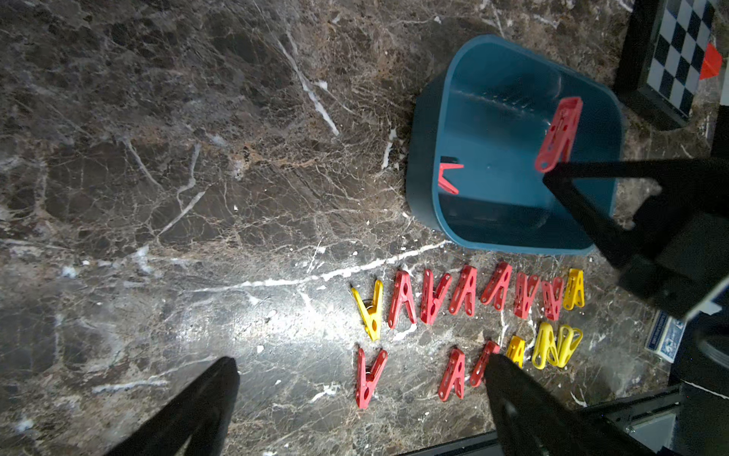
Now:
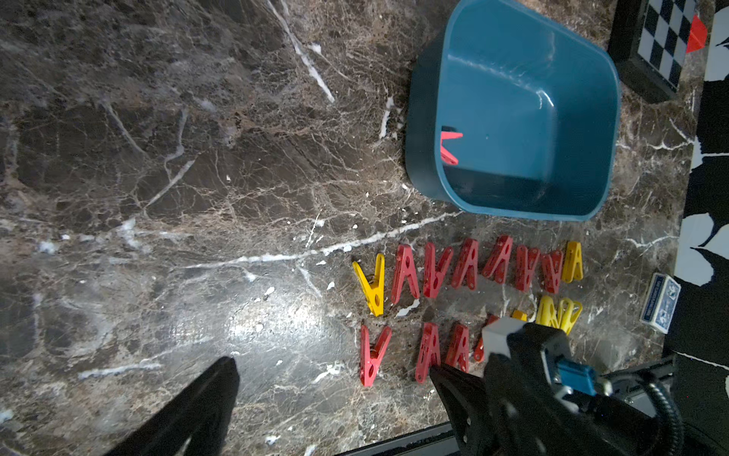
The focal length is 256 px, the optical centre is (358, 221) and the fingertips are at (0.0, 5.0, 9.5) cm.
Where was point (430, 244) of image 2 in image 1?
[428, 270]
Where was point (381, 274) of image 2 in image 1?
[379, 299]
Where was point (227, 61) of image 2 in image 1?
[238, 99]
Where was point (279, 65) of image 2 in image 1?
[287, 102]
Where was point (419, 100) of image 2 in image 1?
[420, 132]
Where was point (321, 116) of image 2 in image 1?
[326, 148]
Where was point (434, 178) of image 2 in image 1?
[431, 210]
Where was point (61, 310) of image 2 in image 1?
[79, 329]
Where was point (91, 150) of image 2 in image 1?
[111, 183]
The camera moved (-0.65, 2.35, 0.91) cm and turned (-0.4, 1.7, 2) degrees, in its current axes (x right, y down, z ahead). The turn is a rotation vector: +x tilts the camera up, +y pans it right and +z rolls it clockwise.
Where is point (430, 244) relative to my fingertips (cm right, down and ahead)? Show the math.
Same point in image 1: (428, 270)
Lens distortion: small
Corrected for the turn = (428, 270) rotated by (0.4, -1.7, -2) degrees = (421, 265)
Parallax in y = 265 - 244 = 21 px
Pixels from centre = 265 - 221 = 44 px
Depth = (focal length * move down - pixels from centre * move ahead) / parallax = (256 * 2.35 - 44 * 0.91) / 21 = (601.6 - 40.04) / 21 = 561.56 / 21 = 26.7 cm
Right of the camera: about 7.6 cm
Down from the camera: about 2.2 cm
Offset = (right, down, depth) - fingertips = (7.6, 2.2, 26.7) - (0.0, 5.0, 9.5) = (7.6, -2.8, 17.2) cm
Between the fingers? no
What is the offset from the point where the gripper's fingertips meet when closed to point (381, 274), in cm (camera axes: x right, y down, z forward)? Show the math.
Same point in image 1: (379, 299)
Lens distortion: small
Corrected for the turn = (379, 299) rotated by (0.4, -1.7, -2) degrees = (374, 296)
Parallax in y = 296 - 274 = 22 px
Pixels from centre = 296 - 221 = 75 px
Depth = (focal length * move down - pixels from centre * move ahead) / parallax = (256 * 2.35 - 75 * 0.91) / 22 = (601.6 - 68.25) / 22 = 533.35 / 22 = 24.2 cm
Right of the camera: about 2.2 cm
Down from the camera: about 4.7 cm
Offset = (right, down, depth) - fingertips = (2.2, 4.7, 24.2) - (0.0, 5.0, 9.5) = (2.2, -0.3, 14.7) cm
Between the fingers? no
